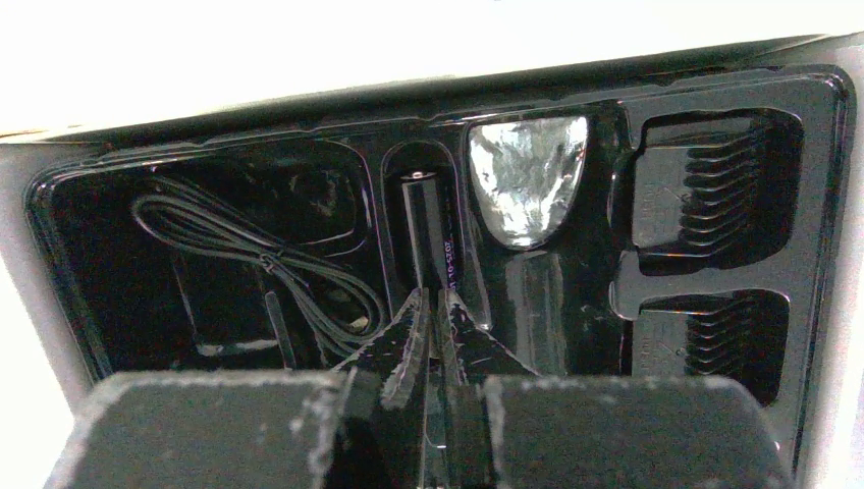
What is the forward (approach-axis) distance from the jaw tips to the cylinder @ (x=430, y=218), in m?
0.014 m
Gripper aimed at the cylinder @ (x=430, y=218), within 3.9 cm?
yes
